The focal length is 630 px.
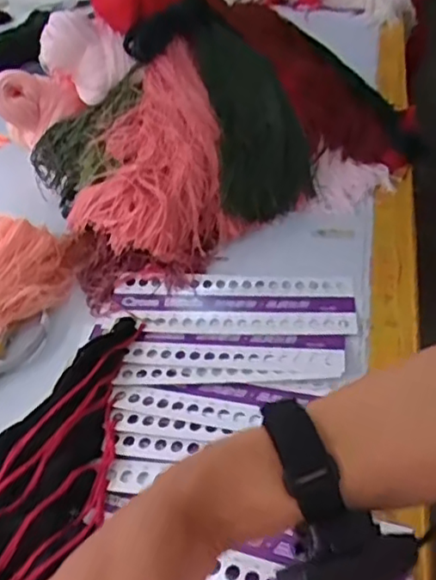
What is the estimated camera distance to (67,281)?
65.8 centimetres

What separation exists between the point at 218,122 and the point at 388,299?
0.27 metres

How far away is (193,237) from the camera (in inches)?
27.14

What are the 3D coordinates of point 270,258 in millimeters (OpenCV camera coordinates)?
(57, -34, 682)

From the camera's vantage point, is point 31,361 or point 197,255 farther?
point 197,255

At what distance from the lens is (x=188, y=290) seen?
25.51 inches

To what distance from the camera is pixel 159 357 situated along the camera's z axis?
0.57 m

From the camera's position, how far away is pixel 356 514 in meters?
0.33

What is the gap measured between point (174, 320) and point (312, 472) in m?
0.32

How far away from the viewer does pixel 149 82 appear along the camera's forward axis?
2.332ft

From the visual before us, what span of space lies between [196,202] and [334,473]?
1.338 ft

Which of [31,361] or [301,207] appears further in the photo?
[301,207]

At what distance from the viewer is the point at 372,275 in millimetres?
647

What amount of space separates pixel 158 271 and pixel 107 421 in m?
0.20

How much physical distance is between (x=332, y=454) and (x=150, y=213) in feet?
1.29

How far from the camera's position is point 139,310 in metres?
0.63

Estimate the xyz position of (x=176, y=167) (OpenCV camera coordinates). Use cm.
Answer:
(-4.5, -13.3, 68.0)

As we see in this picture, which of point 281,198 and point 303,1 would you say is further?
point 303,1

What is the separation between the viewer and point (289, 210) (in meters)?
0.75

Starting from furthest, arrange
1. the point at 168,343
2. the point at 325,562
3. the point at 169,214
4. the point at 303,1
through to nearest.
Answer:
the point at 303,1 → the point at 169,214 → the point at 168,343 → the point at 325,562

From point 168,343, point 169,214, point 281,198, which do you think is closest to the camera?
point 168,343

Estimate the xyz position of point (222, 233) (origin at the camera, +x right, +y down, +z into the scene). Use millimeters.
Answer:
(5, -63, 705)

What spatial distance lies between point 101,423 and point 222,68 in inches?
17.88
